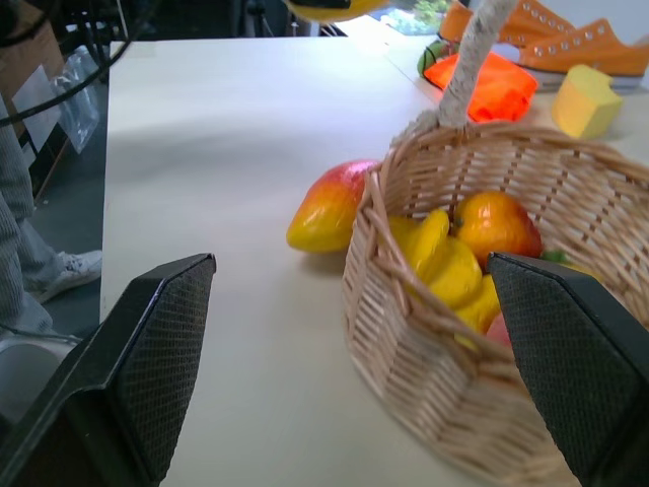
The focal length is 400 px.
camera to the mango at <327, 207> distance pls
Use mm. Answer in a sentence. Along the camera's viewing axis, the mango at <327, 207> is 278 mm out.
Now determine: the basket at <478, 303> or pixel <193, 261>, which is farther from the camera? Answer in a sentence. Of the basket at <478, 303> and pixel <193, 261>, the one with the larger depth is the basket at <478, 303>.
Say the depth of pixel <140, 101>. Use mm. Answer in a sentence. In this image, the depth of pixel <140, 101> is roughly 472 mm.
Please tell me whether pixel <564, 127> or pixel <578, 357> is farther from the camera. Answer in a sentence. Of pixel <564, 127> and pixel <578, 357>, the one with the larger depth is pixel <564, 127>.
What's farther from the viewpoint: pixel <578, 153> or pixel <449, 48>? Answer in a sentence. Of pixel <578, 153> and pixel <449, 48>, the more distant from the viewpoint is pixel <449, 48>.
